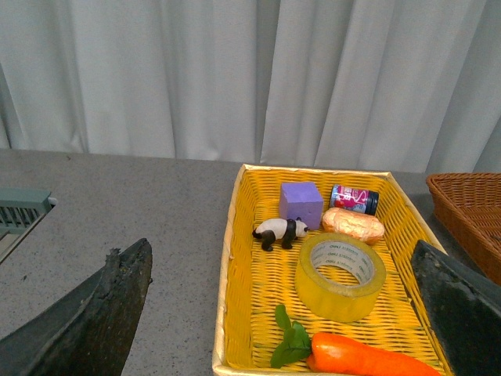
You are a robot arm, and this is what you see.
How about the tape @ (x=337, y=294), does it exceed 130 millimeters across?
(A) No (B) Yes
(A)
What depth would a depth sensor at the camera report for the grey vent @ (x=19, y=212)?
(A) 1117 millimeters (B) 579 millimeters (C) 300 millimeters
(B)
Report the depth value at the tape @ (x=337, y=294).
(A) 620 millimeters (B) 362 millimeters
(B)
